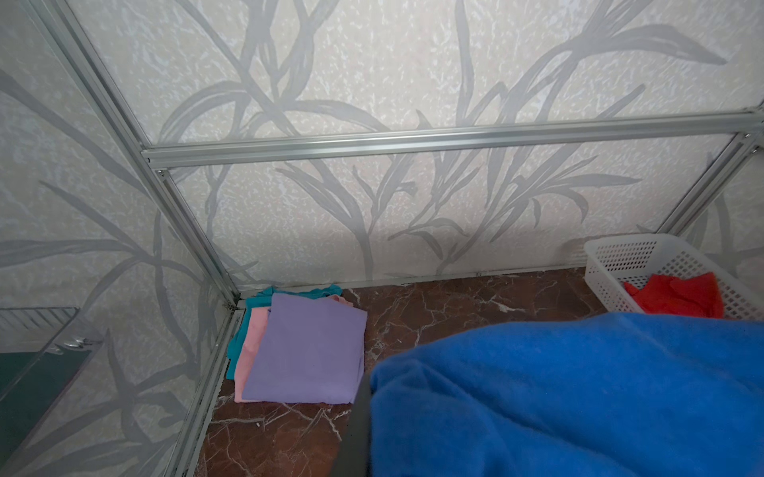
[request] Swinging the camera right or left: which one points it more away from the teal shirt at (240, 335)?
[reply] right
[request] If the robot was trying to centre the teal shirt at (240, 335), did its aim overshoot to the right?
[reply] yes
[request] Suppose the bright red shirt at (677, 295) gets nudged to the left in the picture; would it end up more centred?
[reply] yes
